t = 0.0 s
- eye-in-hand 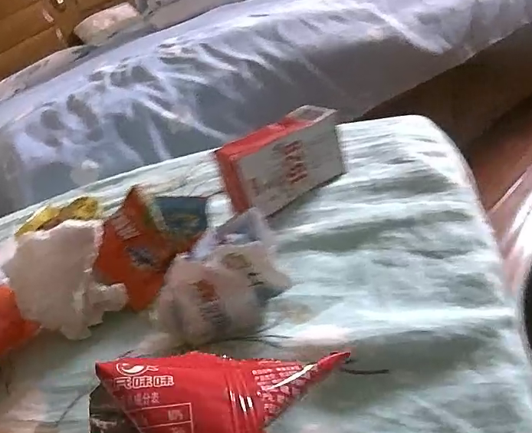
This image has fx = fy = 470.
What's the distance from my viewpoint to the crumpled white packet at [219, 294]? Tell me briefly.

Roughly 202 millimeters from the viewpoint.

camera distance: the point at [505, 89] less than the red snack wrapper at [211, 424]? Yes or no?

No.

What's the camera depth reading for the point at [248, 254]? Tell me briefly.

Maybe 209 millimeters.

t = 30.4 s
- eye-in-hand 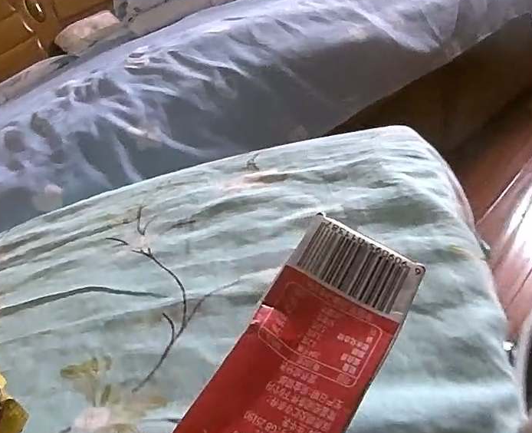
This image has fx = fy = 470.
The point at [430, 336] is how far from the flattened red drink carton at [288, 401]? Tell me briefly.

Around 102 millimeters, point to point.

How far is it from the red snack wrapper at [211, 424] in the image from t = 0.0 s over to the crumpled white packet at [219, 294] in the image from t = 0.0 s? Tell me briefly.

Looks like 107 millimeters.

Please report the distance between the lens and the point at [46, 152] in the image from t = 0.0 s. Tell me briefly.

Approximately 571 millimeters.

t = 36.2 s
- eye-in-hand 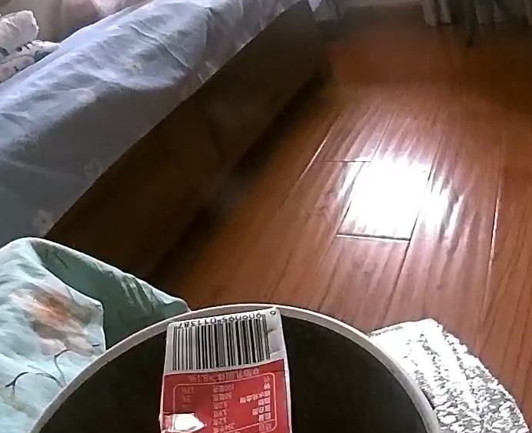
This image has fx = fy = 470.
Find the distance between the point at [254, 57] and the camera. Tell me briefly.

Around 1303 millimeters.

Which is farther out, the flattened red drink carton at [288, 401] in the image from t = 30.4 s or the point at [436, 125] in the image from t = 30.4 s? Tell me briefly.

Probably the point at [436, 125] in the image from t = 30.4 s.

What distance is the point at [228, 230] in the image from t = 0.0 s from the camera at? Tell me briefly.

Roughly 245 millimeters.

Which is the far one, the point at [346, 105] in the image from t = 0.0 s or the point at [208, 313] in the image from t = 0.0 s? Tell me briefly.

The farther one is the point at [346, 105] in the image from t = 0.0 s.

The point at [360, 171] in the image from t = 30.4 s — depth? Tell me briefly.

295 millimeters from the camera.

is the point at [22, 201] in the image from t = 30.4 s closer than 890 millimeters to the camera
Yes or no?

Yes.

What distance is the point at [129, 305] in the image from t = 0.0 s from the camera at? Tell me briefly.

I'd say 270 millimeters.

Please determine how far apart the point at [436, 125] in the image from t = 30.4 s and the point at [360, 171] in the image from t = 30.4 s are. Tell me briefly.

Around 892 millimeters.

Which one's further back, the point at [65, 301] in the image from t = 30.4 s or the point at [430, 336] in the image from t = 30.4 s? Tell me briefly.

The point at [65, 301] in the image from t = 30.4 s sits farther back.

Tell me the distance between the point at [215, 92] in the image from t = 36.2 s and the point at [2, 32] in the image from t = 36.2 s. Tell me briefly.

1067 millimeters or so.

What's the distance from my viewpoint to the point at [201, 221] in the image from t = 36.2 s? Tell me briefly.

Roughly 1191 millimeters from the viewpoint.

